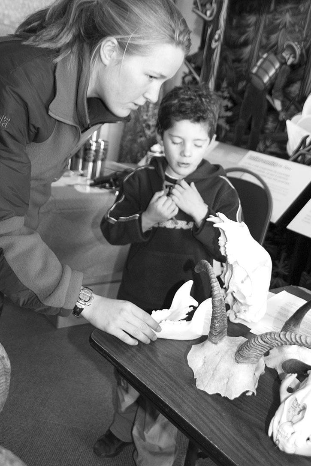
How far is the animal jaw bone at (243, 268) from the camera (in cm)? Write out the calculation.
Edge pixels: (223, 214), (246, 323)
Physical size across the line of sight ~ 27.8 cm
Size in the image = sqrt((246 - 223)**2 + (323 - 214)**2) = 111 px
Focal length ~ 420 px
Depth = focal length * physical size / size in the image = 420 * 27.8 / 111 = 105.2 cm
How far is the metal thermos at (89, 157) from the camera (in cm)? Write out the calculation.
Edge pixels: (90, 139), (88, 179)
Physical size across the line of sight ~ 26.8 cm
Size in the image = sqrt((90 - 88)**2 + (179 - 139)**2) = 40 px
Depth = focal length * physical size / size in the image = 420 * 26.8 / 40 = 281.4 cm
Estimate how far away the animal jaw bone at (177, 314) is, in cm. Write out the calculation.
Edge pixels: (150, 315), (211, 315)
Physical size across the line of sight ~ 15.3 cm
Size in the image = 211 - 150 = 61 px
Depth = focal length * physical size / size in the image = 420 * 15.3 / 61 = 105.3 cm
